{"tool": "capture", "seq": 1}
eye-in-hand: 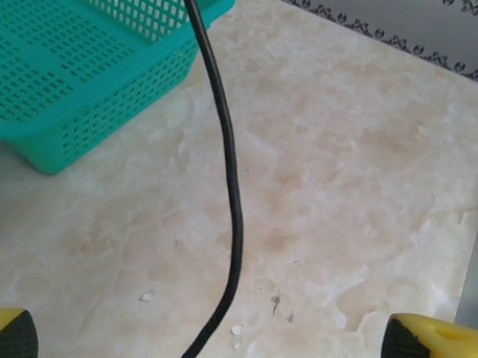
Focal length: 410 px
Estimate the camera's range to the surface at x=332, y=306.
332 mm
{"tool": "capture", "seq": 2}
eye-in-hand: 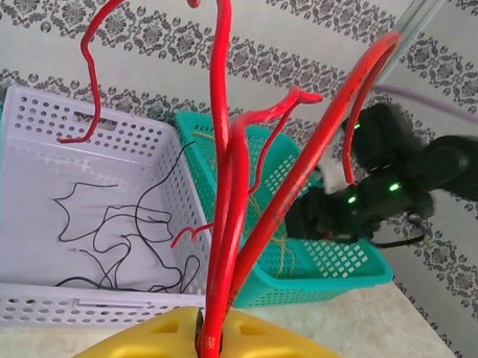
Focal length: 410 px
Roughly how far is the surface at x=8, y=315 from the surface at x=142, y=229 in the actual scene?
229 mm
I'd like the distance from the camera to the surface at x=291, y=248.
713 mm
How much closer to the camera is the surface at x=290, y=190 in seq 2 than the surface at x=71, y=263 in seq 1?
245 mm
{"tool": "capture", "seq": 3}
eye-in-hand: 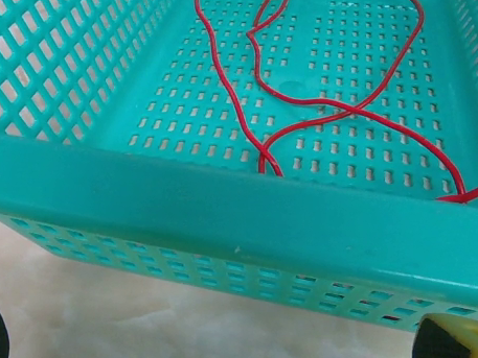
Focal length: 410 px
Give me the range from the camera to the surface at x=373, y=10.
323 mm
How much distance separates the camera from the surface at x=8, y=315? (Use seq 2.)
367 mm
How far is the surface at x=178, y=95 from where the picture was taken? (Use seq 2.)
710 mm
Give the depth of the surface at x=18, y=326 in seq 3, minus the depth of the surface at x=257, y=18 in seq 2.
-525 mm
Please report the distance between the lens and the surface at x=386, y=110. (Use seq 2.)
478 mm
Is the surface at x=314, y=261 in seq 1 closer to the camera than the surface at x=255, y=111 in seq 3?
no
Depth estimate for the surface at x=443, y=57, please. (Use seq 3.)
282 mm
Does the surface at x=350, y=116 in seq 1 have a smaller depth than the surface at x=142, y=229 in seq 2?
yes
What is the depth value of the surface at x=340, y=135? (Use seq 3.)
231 mm
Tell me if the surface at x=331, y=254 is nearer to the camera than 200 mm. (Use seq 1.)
no
